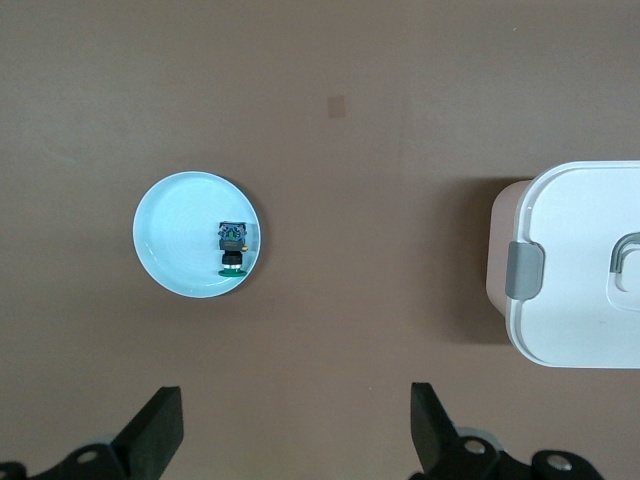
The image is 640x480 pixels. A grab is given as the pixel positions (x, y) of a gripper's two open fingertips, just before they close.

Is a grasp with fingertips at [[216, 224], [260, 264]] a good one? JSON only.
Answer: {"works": true}

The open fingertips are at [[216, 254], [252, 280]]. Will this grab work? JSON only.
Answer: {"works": true}

